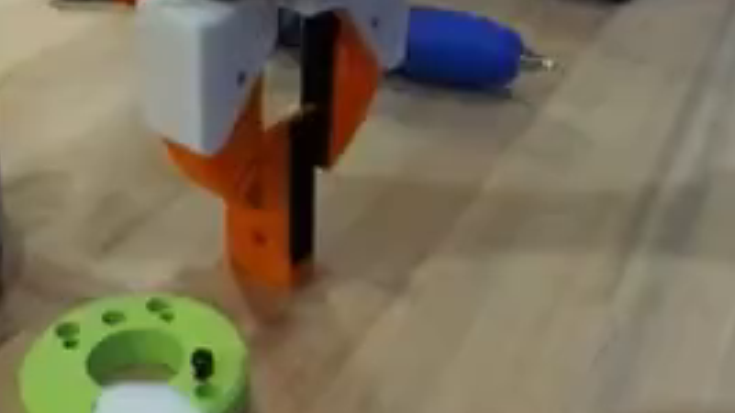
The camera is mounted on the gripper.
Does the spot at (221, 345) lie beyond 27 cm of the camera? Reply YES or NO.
YES
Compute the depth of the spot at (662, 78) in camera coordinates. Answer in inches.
~26.9 in
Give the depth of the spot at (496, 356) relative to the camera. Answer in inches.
~17.1 in
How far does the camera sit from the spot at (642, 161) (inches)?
~23.1 in
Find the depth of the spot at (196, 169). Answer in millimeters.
~414 mm
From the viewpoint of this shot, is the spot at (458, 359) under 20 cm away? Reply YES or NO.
NO
